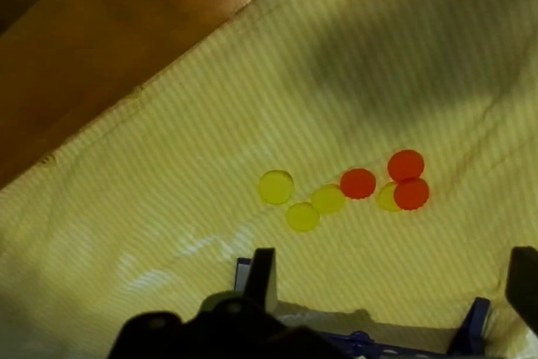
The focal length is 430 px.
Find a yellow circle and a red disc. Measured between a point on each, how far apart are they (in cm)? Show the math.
Yellow circle: at (276, 187), depth ≈ 39.3 cm
Red disc: at (412, 193), depth ≈ 39.2 cm
Difference in the image plane ≈ 12.3 cm
Depth difference = 39.3 - 39.2 = 0.1 cm
Total distance = √(difference in the image plane² + depth difference²) = √(12.3² + 0.1²) = 12.3 cm
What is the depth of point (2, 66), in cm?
26.2
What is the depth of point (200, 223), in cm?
42.0
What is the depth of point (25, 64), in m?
0.260
